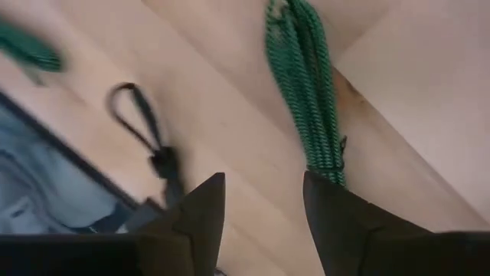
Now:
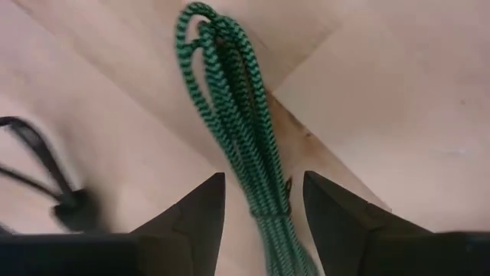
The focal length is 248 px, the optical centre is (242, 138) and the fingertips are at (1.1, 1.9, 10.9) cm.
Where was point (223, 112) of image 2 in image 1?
[296, 80]
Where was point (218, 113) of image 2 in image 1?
[293, 81]
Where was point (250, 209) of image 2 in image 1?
[308, 163]
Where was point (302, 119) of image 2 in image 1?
[358, 87]
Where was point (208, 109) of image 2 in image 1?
[286, 79]
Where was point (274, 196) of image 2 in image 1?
[330, 153]
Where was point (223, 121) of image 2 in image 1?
[296, 90]
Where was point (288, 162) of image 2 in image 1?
[344, 124]
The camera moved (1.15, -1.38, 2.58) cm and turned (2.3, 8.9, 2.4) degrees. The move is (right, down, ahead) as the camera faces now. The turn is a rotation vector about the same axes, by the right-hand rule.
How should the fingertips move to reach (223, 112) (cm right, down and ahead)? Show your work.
In image 1: (296, 80)
Lens distortion: small
Without the rotation = (296, 80) rotated by (-2.3, -8.9, -2.4) degrees = (254, 90)
Parallax in x = 254 - 223 = 31 px
Pixels from centre = 254 - 242 = 12 px
Depth = (focal length × move right - pixels from centre × move ahead) / parallax = (248 × 1.15 - 12 × 2.58) / 31 = (285.2 - 30.96) / 31 = 254.24 / 31 = 8.2 cm
Right of the camera = (x - centre x) × depth / focal length = (223 - 242) × 8.2 / 248 = -0.6 cm
Down from the camera = (y - centre y) × depth / focal length = (112 - 138) × 8.2 / 248 = -0.9 cm
Offset = (right, down, depth) - fingertips = (-0.6, -0.9, 8.2) - (1.1, 1.9, 10.9) = (-1.7, -2.8, -2.7) cm
Between the fingers? no
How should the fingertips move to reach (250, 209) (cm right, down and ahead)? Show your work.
In image 1: (308, 163)
Lens distortion: small
Without the rotation = (308, 163) rotated by (-2.3, -8.9, -2.4) degrees = (269, 170)
Parallax in y = 170 - 209 = -39 px
Pixels from centre = 170 - 138 = 32 px
Depth = (focal length × move down - pixels from centre × move ahead) / parallax = (248 × (-1.38) - 32 × 2.58) / (-39) = (-342.24 - 82.56) / (-39) = -424.8 / (-39) = 10.9 cm
Right of the camera = (x - centre x) × depth / focal length = (250 - 242) × 10.9 / 248 = 0.4 cm
Down from the camera = (y - centre y) × depth / focal length = (209 - 138) × 10.9 / 248 = 3.1 cm
Offset = (right, down, depth) - fingertips = (0.4, 3.1, 10.9) - (1.1, 1.9, 10.9) = (-0.7, 1.2, 0.0) cm
Between the fingers? maybe
